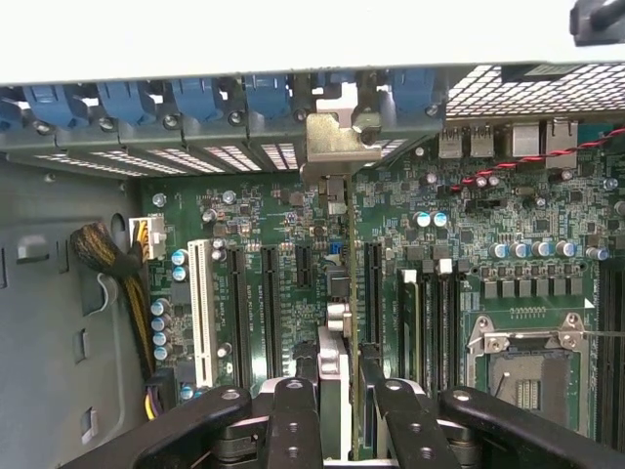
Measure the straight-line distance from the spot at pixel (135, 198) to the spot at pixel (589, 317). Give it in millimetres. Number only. 286
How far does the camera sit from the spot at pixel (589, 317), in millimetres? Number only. 235
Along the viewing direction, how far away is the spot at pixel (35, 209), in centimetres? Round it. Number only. 15
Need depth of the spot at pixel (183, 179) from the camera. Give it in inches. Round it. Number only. 9
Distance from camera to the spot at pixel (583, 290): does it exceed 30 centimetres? Nope.
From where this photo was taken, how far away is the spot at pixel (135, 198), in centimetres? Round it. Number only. 23
